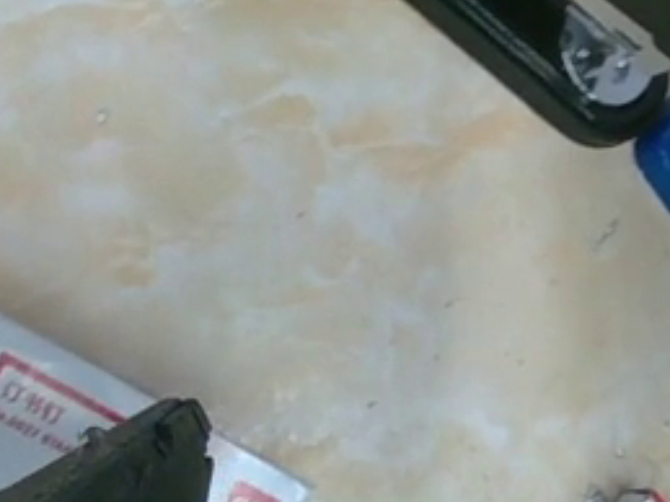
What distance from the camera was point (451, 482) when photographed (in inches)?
9.53

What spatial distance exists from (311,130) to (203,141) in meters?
0.023

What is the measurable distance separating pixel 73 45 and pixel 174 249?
0.134 ft

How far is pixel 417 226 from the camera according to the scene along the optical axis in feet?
0.796

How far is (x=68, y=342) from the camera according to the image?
0.686ft

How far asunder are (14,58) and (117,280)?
0.043m

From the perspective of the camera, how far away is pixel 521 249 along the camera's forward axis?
25.5 cm

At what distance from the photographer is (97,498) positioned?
4.54 inches

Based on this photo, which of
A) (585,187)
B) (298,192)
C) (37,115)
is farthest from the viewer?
(585,187)

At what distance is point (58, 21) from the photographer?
213 mm

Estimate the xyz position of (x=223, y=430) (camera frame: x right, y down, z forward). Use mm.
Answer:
(-20, 35, 220)

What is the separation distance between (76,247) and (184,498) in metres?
0.080

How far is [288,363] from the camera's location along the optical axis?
22.7 centimetres

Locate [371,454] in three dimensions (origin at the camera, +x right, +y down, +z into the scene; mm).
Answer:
(8, 42, 234)

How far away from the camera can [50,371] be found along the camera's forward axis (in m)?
0.195

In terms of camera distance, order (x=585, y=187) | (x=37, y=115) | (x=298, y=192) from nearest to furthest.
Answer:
(x=37, y=115), (x=298, y=192), (x=585, y=187)

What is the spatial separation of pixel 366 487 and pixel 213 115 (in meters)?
0.081

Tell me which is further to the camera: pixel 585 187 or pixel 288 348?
pixel 585 187

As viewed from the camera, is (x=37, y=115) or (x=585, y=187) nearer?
(x=37, y=115)

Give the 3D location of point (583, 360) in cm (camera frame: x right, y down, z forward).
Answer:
(5.9, 2.6, 26.0)

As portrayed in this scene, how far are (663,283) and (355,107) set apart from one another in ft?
0.306

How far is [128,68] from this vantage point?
0.715 feet
